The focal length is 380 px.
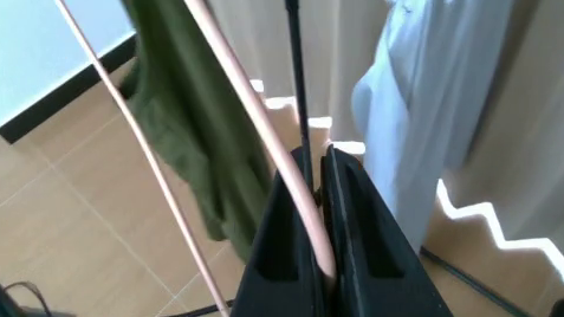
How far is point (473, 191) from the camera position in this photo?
41.95 inches

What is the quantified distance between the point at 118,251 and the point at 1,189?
2.061 ft

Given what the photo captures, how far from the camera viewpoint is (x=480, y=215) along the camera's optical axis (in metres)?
1.122

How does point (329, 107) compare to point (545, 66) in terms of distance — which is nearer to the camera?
point (545, 66)

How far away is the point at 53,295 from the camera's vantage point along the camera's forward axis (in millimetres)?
1234

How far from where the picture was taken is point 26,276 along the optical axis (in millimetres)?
1288

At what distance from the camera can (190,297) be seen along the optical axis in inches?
45.67

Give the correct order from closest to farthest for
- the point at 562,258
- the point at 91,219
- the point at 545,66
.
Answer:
the point at 545,66 < the point at 562,258 < the point at 91,219

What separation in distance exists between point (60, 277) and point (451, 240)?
1.269 metres

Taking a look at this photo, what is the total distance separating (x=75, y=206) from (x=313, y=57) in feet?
3.342

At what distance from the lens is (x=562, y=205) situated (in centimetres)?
88.5

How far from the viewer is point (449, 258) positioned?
3.633 ft

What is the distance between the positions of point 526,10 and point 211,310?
3.475ft

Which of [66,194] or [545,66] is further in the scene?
[66,194]

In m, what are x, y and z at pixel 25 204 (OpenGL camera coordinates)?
(-0.977, -0.174, -1.454)

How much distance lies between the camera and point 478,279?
1061 mm

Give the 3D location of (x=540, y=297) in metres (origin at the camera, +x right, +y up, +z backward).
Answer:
(0.714, -0.382, -1.008)

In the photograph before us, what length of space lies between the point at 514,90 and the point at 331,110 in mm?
591

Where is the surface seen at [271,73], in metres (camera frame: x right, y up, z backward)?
(-0.037, 0.302, -1.396)

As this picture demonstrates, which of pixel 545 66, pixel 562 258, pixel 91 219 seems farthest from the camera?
pixel 91 219

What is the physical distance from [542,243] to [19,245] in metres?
1.693

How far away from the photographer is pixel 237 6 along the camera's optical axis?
123.0 centimetres

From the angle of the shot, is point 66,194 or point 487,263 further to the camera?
point 66,194
